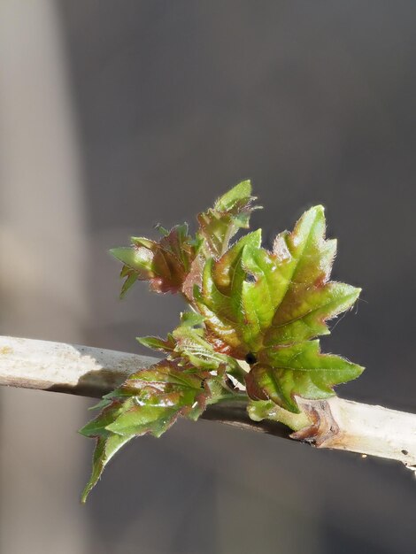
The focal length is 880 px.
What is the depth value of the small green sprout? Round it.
10 centimeters
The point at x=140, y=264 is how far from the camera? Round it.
10 centimeters
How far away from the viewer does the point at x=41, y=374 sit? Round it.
11 centimeters
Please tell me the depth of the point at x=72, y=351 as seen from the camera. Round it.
11 centimeters
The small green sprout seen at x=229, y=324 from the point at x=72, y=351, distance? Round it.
2 centimeters
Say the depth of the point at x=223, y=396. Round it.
10 centimeters
